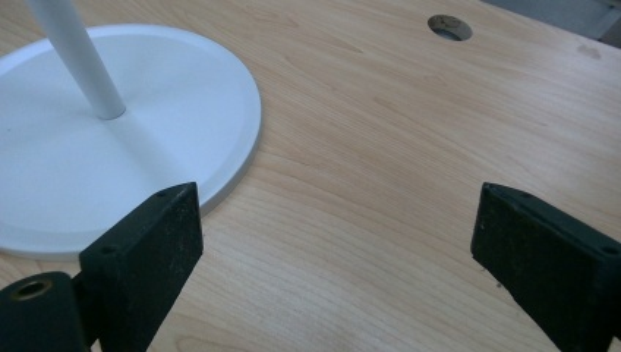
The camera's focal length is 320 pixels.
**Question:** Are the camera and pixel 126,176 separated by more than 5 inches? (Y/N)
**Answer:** Y.

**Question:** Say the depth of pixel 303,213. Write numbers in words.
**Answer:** Eight inches.

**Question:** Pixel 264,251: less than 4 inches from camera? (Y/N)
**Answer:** N.

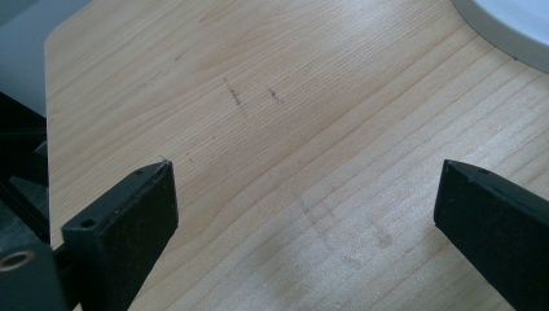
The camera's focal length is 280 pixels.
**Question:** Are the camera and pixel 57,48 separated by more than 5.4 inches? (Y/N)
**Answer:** Y.

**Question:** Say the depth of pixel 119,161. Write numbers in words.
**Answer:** Eight inches.

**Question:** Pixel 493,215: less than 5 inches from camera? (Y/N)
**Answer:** Y.

